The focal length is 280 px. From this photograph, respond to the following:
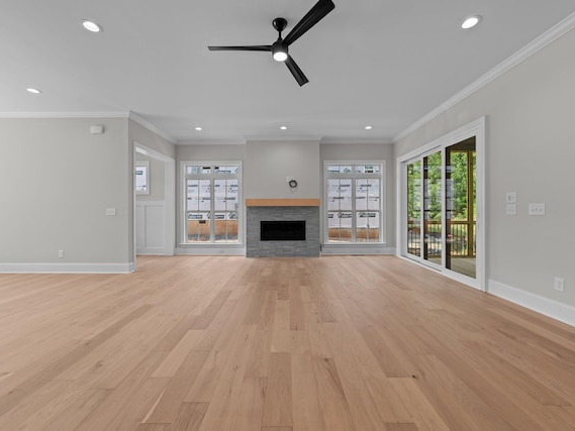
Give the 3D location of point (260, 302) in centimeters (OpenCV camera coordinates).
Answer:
(-31, 98, 315)

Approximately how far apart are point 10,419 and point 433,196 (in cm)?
564

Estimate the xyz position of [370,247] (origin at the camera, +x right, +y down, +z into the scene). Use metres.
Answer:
(2.03, 0.80, 6.88)

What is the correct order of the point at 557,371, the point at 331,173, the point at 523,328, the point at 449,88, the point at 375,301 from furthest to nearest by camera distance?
the point at 331,173
the point at 449,88
the point at 375,301
the point at 523,328
the point at 557,371

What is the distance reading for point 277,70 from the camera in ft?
11.0

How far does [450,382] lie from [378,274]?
3060 millimetres

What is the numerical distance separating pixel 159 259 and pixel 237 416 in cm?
548

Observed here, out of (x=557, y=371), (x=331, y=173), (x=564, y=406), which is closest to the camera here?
(x=564, y=406)

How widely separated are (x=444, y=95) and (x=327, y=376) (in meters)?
4.22

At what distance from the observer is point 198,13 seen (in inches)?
93.8

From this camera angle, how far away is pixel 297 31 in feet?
7.60

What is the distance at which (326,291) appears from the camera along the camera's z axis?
3.61 m

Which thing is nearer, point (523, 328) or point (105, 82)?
point (523, 328)

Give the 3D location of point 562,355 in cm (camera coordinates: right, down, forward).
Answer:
(190, 97, 195)

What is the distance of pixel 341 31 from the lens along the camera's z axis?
264 centimetres

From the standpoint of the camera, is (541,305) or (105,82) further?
(105,82)

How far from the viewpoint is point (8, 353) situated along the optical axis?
77.6 inches

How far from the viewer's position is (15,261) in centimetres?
474

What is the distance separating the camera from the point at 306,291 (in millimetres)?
3612

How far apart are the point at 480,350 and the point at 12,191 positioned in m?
6.79

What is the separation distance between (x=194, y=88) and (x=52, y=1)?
5.72 ft

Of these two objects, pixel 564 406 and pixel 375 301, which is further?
pixel 375 301

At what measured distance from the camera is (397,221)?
6493mm
